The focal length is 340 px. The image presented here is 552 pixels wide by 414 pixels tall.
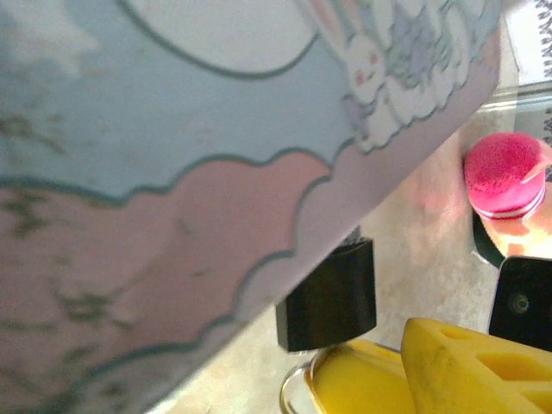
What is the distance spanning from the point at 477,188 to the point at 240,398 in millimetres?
315

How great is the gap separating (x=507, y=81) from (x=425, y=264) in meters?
0.426

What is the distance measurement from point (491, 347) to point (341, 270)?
0.126 feet

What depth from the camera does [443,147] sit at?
319 mm

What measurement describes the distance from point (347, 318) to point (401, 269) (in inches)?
7.06

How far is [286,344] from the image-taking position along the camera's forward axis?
0.330 feet

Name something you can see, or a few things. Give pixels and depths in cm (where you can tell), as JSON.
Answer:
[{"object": "tin", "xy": [172, 172]}, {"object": "padlock", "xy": [332, 298], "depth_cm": 9.7}]

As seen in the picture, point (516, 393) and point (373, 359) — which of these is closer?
point (516, 393)

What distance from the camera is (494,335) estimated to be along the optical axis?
0.499 feet

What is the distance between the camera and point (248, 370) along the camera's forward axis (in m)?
0.145

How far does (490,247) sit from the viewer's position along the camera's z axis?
401 mm

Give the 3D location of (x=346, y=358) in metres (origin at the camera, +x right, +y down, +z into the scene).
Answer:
(0.023, 0.045, 0.102)

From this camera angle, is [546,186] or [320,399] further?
[546,186]

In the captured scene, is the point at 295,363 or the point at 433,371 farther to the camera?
the point at 295,363

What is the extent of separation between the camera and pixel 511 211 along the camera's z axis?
0.334 m

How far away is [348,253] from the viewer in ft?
0.317

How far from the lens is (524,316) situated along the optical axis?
0.144 meters

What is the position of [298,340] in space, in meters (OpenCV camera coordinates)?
(0.008, 0.038, 0.099)
